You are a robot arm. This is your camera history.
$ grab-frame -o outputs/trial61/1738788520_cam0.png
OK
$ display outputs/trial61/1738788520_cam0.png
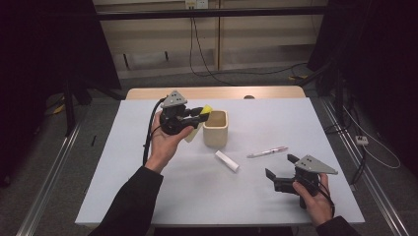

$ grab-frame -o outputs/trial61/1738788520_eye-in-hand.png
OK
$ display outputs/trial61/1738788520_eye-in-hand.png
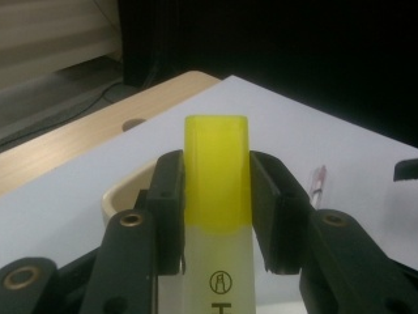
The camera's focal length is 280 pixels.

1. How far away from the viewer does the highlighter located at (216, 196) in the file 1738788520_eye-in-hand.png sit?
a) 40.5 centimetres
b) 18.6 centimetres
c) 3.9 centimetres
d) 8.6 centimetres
d
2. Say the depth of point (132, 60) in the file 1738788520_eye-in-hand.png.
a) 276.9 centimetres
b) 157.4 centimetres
b
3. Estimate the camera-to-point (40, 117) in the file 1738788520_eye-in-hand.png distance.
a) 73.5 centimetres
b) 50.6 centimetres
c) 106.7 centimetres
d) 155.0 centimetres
d
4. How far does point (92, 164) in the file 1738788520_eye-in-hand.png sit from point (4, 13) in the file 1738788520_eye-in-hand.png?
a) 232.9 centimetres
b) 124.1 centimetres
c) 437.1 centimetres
b
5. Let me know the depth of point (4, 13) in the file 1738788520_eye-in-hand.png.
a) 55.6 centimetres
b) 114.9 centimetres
b
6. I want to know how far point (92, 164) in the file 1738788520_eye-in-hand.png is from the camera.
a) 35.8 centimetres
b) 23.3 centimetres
a
